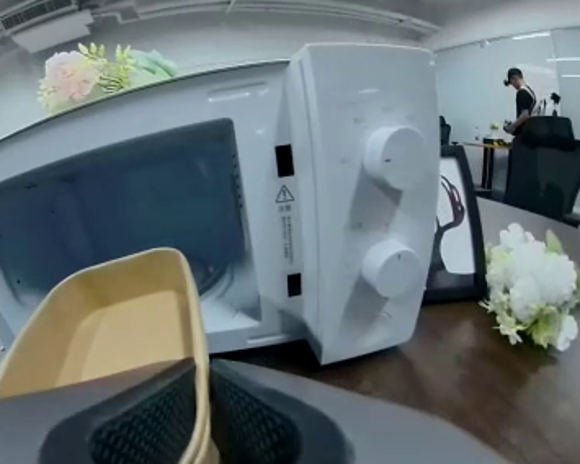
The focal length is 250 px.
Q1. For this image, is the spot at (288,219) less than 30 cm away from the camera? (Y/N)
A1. Y.

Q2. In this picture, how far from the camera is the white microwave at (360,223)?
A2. About 17.3 cm.

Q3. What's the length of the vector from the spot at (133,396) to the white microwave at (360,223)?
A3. About 16.0 cm.

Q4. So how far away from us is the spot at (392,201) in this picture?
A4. About 17.3 cm.

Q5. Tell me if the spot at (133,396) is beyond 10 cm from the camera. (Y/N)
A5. N.

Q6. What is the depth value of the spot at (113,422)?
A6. About 4.6 cm.

